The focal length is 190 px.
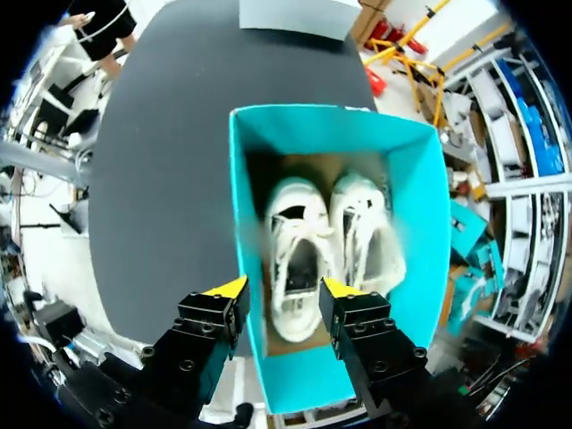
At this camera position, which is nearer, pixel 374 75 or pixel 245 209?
pixel 245 209

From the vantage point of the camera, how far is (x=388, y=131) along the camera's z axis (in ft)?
0.739

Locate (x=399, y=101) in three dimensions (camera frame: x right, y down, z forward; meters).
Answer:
(1.031, -1.008, 1.277)

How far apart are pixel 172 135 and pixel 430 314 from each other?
558mm

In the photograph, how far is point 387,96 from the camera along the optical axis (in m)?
1.256

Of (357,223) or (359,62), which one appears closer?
(357,223)

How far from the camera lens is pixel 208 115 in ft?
0.988

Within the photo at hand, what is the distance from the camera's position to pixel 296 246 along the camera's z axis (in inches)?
9.76

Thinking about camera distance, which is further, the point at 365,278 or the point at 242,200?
the point at 365,278

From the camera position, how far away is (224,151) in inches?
12.03

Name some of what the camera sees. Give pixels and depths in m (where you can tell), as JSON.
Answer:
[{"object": "shoebox", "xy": [304, 382]}, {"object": "shoes", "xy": [299, 246], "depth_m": 0.250}]

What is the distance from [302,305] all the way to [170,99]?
469 mm

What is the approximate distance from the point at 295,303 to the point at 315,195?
0.176 metres

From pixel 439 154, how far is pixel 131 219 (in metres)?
0.536

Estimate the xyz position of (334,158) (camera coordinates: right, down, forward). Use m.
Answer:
(0.089, -0.097, 0.326)

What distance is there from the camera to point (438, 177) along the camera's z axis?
8.37 inches

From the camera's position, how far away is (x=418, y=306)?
0.787 feet

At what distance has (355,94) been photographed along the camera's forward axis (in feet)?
1.156
